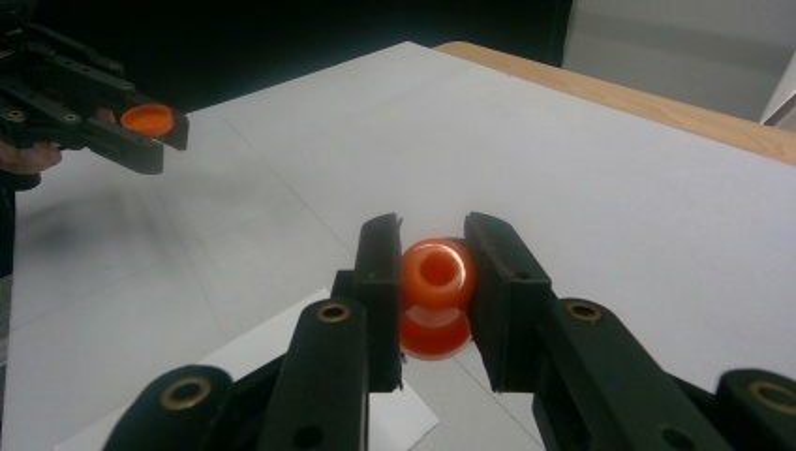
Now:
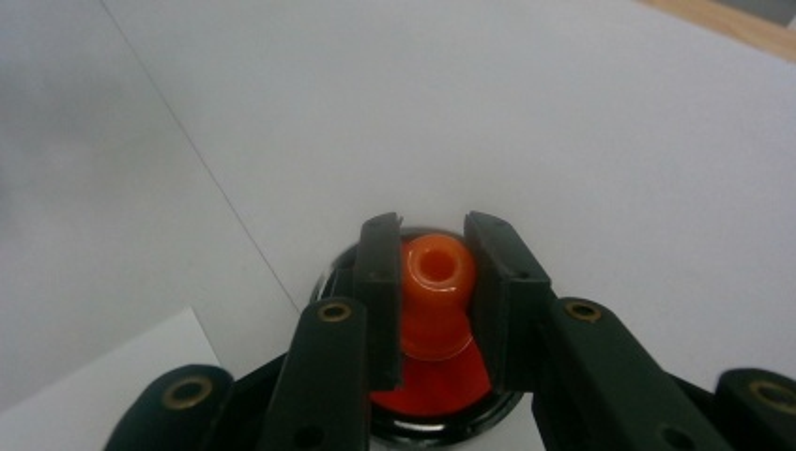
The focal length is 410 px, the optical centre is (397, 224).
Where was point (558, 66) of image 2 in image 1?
[531, 147]
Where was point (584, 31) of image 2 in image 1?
[549, 123]
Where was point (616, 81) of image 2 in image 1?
[569, 153]
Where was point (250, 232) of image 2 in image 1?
[350, 252]
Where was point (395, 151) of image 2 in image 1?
[429, 204]
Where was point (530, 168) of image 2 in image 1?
[512, 208]
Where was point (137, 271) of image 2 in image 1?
[292, 274]
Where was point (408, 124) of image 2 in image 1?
[436, 189]
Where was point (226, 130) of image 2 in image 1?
[327, 200]
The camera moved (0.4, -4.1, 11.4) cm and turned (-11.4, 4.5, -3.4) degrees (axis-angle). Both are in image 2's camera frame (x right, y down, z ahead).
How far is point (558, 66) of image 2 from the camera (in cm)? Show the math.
Match in image 1: (531, 147)
Lens distortion: small
Corrected for the turn = (531, 147) rotated by (11.4, -4.5, 3.4) degrees = (510, 69)
Parallax in x = 510 - 558 = -48 px
Pixels from centre = 510 - 397 = 113 px
Depth = (focal length · move right - pixels from centre · move ahead) / parallax = (410 · 0.4 - 113 · 11.4) / (-48) = (164 - 1288.2) / (-48) = -1124.2 / (-48) = 23.4 cm
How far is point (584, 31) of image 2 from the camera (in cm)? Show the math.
Match in image 1: (549, 123)
Lens distortion: small
Corrected for the turn = (549, 123) rotated by (11.4, -4.5, 3.4) degrees = (531, 44)
Parallax in x = 531 - 584 = -53 px
Pixels from centre = 531 - 397 = 134 px
Depth = (focal length · move right - pixels from centre · move ahead) / parallax = (410 · 0.4 - 134 · 11.4) / (-53) = (164 - 1527.6) / (-53) = -1363.6 / (-53) = 25.7 cm
